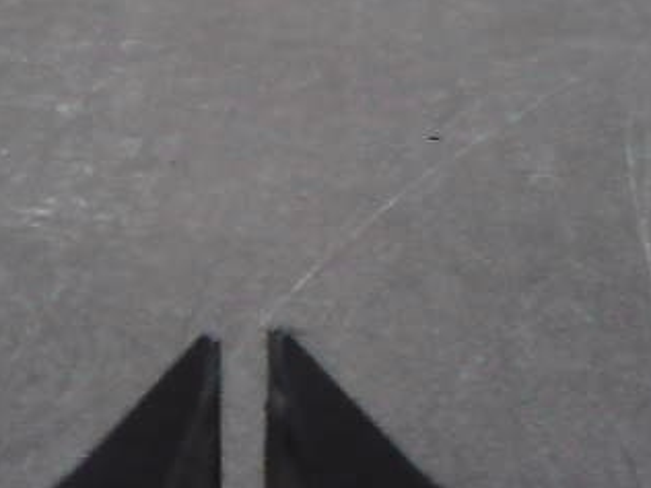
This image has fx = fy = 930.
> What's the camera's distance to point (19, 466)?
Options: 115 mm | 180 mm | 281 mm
281 mm
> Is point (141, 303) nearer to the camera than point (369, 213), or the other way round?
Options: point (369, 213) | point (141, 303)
point (141, 303)
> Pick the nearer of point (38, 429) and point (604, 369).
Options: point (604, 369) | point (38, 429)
point (38, 429)
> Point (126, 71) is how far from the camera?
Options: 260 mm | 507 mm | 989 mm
507 mm
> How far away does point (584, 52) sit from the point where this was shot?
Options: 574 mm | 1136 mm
574 mm
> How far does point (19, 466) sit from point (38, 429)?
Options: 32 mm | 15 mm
15 mm
